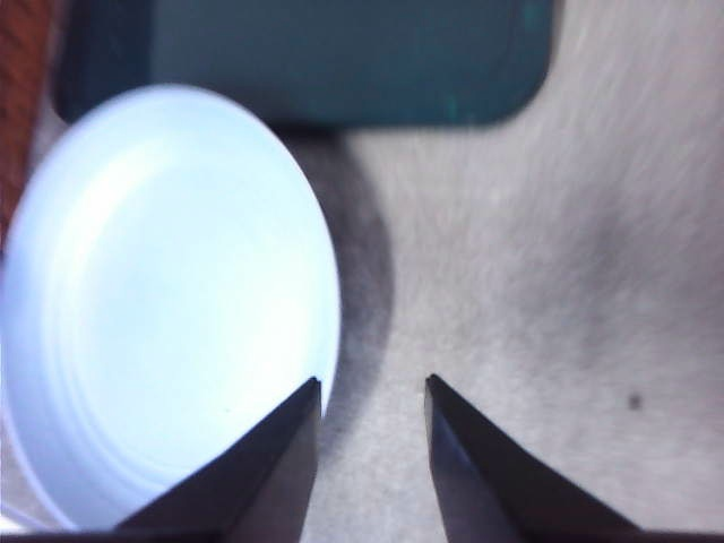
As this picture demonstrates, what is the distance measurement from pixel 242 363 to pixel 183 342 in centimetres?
3.5

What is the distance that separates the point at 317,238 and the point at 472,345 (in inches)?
2.87

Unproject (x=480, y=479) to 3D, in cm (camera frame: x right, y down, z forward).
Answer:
(1.7, 3.2, 7.9)

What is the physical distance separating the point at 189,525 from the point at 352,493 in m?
0.144

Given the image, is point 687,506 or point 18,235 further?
point 18,235

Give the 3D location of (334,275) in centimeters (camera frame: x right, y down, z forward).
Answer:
(-1.4, 0.2, 18.8)

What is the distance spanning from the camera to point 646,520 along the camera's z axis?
0.156m

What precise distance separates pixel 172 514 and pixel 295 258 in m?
0.152

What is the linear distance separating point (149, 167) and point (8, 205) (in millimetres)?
104

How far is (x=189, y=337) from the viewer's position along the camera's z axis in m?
0.237

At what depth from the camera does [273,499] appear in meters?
0.080

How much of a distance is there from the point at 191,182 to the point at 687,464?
0.734 feet

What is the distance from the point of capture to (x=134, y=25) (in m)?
0.271

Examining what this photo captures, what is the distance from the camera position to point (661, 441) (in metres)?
0.156

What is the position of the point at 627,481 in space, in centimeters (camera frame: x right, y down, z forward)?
(7.9, 6.5, 15.9)

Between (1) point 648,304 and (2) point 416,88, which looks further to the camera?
(2) point 416,88

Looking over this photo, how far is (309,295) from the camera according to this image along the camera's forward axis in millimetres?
212

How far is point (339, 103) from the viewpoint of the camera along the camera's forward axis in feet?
0.692

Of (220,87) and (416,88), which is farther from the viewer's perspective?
(220,87)

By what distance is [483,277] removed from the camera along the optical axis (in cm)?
18.3

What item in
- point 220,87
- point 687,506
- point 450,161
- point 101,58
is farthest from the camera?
point 101,58

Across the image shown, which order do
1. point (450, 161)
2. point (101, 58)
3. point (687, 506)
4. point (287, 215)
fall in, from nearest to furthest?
point (687, 506) → point (450, 161) → point (287, 215) → point (101, 58)

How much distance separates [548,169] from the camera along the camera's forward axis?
0.177 meters
